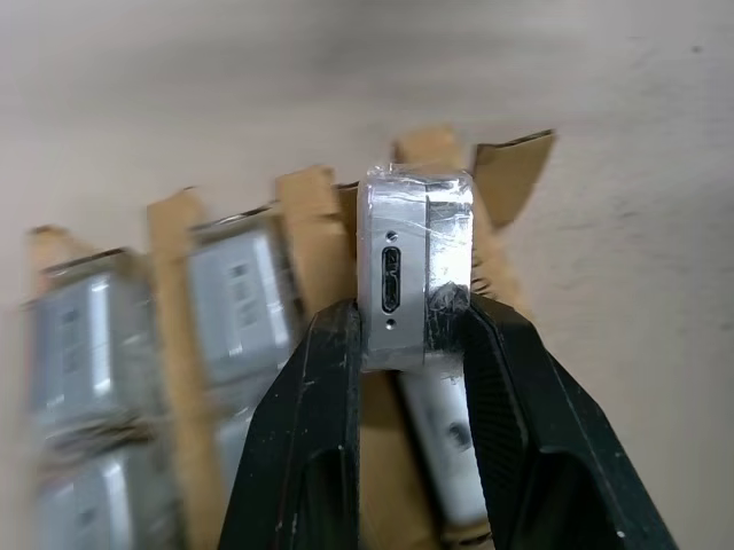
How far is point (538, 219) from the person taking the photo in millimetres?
169

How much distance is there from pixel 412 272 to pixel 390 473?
49 mm

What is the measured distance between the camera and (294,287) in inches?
5.02

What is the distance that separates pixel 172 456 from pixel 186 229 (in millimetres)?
64

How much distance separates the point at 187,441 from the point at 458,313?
0.251ft

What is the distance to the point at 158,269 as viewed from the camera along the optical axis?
5.27 inches

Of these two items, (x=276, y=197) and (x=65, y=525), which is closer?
(x=65, y=525)

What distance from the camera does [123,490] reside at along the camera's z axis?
10.2cm

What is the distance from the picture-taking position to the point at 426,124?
186mm

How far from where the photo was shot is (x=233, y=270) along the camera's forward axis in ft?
0.396

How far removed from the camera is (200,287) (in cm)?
12.0

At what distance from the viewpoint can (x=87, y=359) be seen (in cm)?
11.2

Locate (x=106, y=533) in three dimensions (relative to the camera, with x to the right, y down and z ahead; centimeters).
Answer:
(-5.7, 5.6, 9.8)

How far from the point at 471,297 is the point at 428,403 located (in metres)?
0.027

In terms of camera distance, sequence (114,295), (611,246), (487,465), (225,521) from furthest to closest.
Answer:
(611,246)
(114,295)
(487,465)
(225,521)

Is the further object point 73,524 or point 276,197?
point 276,197

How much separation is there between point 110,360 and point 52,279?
0.036 m

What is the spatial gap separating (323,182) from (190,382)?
0.070 meters

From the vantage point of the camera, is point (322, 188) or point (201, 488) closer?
point (201, 488)

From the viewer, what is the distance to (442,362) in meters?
0.096

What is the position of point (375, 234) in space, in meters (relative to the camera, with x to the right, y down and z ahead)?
(0.002, -0.009, 0.094)

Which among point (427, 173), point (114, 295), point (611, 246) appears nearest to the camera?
point (427, 173)

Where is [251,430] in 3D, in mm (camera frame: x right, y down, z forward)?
(-16, 22, 64)
